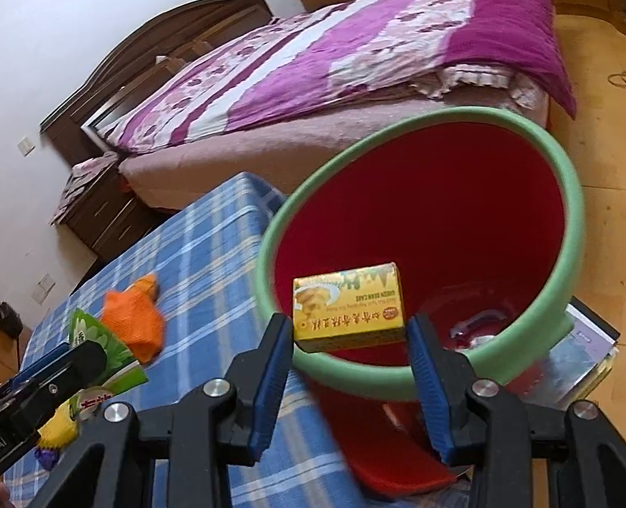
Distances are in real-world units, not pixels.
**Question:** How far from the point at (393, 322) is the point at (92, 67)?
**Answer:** 2424 millimeters.

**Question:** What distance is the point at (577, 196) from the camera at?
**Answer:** 162 millimeters.

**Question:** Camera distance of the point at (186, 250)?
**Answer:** 416 millimeters.

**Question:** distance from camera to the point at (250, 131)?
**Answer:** 929 millimeters.

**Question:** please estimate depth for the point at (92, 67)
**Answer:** 1657 millimeters.

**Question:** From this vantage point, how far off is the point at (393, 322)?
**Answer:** 116 millimeters.

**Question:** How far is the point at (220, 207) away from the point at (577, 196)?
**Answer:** 404 millimeters.

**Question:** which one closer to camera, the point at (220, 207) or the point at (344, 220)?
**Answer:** The point at (344, 220).

